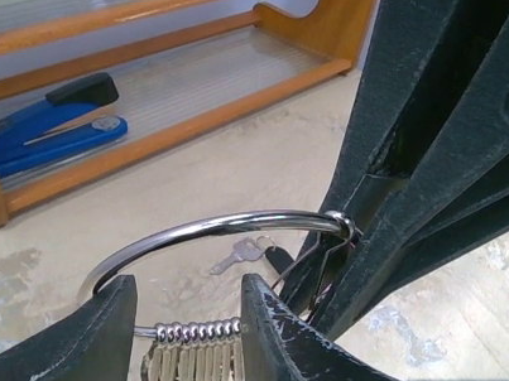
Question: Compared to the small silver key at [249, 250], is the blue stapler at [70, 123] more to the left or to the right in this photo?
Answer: left

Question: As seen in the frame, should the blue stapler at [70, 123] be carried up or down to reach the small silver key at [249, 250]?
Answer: down

